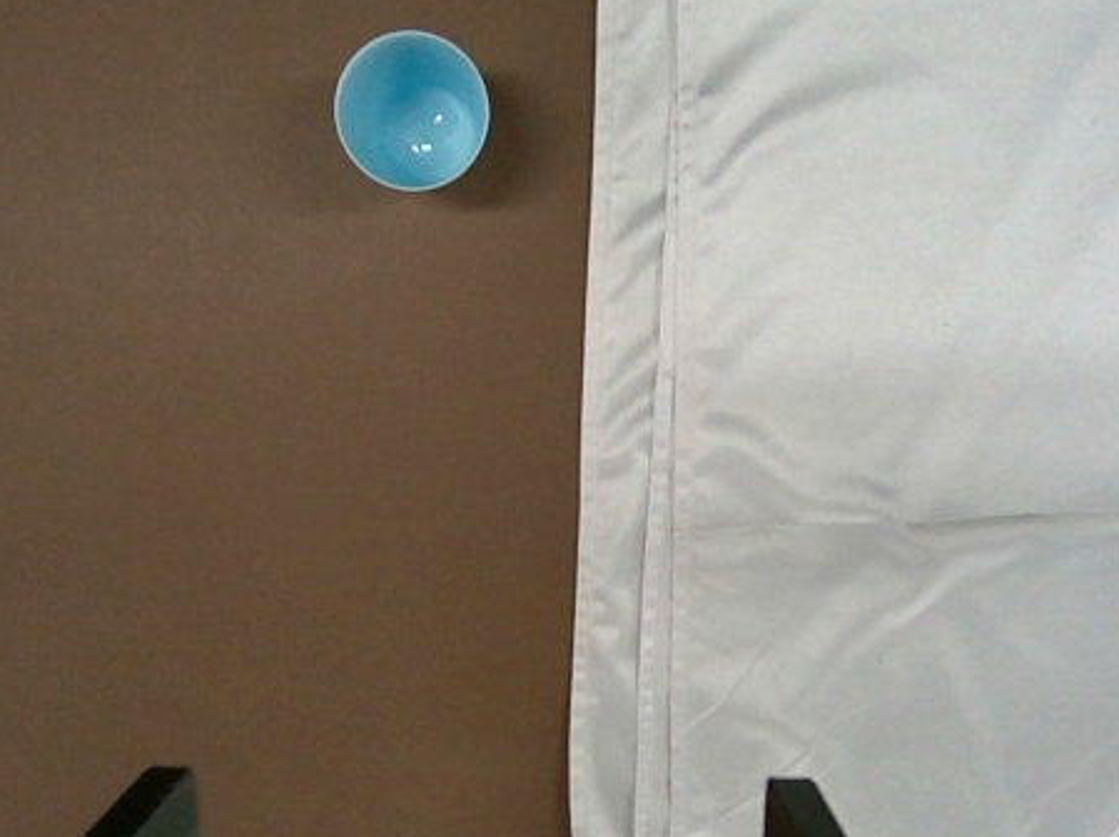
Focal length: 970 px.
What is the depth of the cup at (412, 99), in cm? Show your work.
Actual size ≈ 8.6 cm
Opposite edges: (412, 31), (412, 193)
Size in the image = 193 - 31 = 162 px
Depth = focal length × actual size / size in the image = 970 × 8.6 / 162 = 51.5 cm
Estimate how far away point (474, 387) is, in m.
0.58
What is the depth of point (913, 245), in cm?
56.5
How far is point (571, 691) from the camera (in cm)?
61.4
